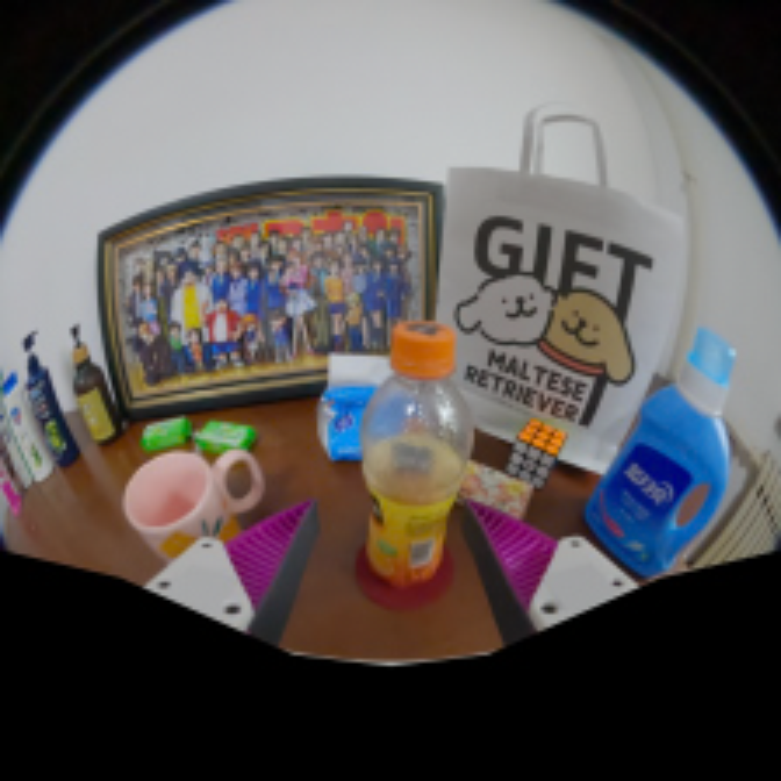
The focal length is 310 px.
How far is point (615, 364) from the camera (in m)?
0.28
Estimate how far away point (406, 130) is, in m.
0.40
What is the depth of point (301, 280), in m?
0.43
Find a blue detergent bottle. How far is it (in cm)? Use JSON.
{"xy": [622, 507], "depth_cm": 22.1}
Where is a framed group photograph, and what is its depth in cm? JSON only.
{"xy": [245, 294], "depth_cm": 41.3}
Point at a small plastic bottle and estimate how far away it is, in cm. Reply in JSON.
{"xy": [416, 430], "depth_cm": 14.8}
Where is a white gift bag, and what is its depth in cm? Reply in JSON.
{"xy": [563, 298], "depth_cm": 29.2}
